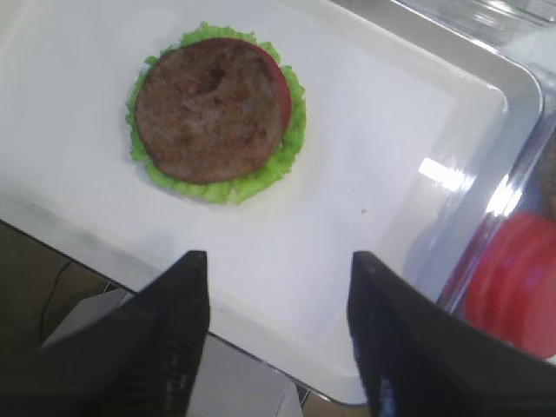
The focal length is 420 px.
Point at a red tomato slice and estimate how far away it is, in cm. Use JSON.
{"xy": [516, 225], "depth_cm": 25.1}
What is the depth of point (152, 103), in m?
0.263
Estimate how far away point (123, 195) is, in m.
0.301
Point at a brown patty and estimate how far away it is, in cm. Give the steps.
Position in the image: (209, 112)
Opposite edges: (138, 130), (278, 95)
Size in the image = √((278 - 138)² + (130 - 95)²) = 144 px
Real size ≈ 8.9 cm
Distance from the camera = focal length × real size / size in the image = 420 × 8.9 / 144 = 26.0 cm
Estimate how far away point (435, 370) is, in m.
0.061
